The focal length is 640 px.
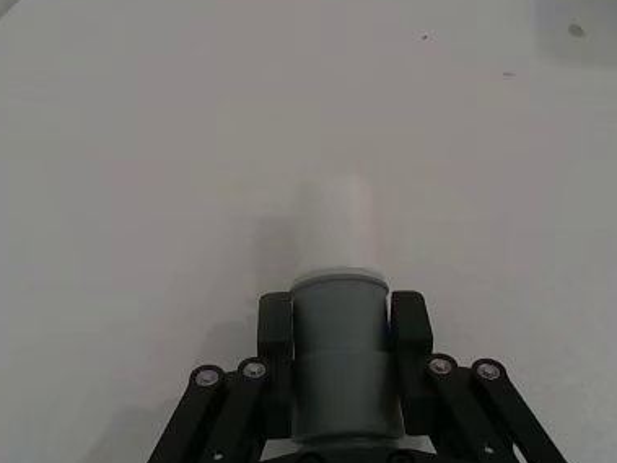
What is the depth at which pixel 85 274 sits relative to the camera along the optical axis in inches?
6.94

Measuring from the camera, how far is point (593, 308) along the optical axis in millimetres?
168

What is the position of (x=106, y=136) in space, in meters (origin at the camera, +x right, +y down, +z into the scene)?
(-0.062, -0.029, 0.197)

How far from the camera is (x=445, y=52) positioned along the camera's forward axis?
0.206 m

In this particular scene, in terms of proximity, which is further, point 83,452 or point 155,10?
point 155,10

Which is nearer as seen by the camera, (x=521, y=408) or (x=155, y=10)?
(x=521, y=408)

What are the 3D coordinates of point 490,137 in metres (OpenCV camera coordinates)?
(0.055, -0.028, 0.191)

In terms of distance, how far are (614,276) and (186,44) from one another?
0.490ft

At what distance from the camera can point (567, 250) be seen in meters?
0.175

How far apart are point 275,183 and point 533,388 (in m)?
0.090

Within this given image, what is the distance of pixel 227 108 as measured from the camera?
0.201m

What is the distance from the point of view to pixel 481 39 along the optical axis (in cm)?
20.8

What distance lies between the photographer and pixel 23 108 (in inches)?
7.96

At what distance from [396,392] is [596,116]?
0.110 m

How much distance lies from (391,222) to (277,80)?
6.1cm

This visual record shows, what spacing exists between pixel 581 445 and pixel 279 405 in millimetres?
75

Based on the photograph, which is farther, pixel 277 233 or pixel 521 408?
pixel 277 233

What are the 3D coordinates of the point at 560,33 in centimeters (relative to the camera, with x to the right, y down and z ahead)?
(8.3, -6.5, 20.9)

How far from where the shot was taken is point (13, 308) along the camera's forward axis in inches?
6.80

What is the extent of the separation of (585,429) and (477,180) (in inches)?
2.87

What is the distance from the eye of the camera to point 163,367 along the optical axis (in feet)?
0.547
